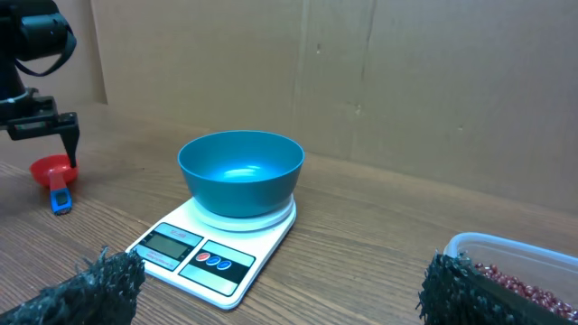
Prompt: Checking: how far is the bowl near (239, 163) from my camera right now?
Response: 47.0 centimetres.

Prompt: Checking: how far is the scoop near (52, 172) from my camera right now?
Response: 46.6 centimetres.

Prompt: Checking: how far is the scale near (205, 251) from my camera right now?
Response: 33.7 centimetres.

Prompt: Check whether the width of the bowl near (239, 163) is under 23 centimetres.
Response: Yes.

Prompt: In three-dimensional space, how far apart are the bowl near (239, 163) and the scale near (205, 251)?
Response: 16.8 centimetres.

